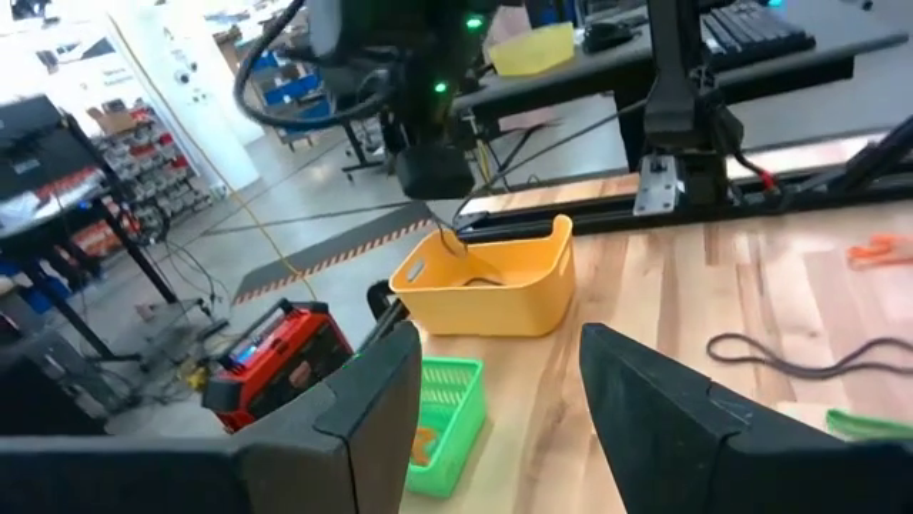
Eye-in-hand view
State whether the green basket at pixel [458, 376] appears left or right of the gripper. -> Left
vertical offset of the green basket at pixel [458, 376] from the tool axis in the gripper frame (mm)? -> Down 189 mm
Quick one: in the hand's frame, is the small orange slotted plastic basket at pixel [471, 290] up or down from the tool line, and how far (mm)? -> Down 134 mm
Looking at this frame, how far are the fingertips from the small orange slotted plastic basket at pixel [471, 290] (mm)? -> 363 mm
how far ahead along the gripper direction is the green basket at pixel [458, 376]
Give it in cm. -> 26.7 cm
